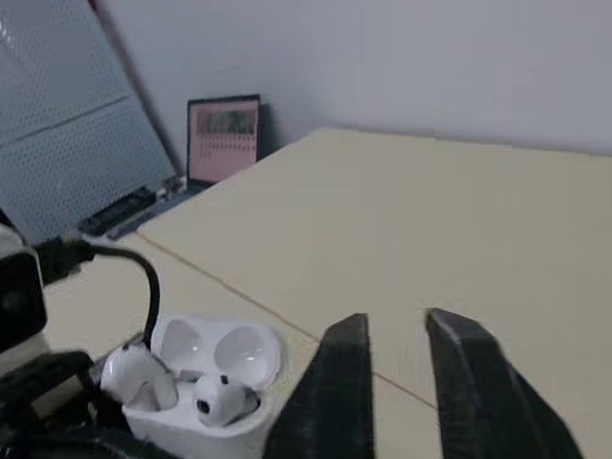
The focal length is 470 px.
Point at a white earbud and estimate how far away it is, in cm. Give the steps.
Pixel: (134, 377)
Edge pixels: (109, 358), (174, 405)
Size in the image = sqrt((174 - 109)**2 + (405 - 358)**2) = 80 px
True size ~ 2.6 cm
Depth = focal length * true size / size in the image = 470 * 2.6 / 80 = 15.3 cm
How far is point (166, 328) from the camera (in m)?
0.16
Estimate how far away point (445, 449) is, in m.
0.08
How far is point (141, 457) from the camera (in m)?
0.14
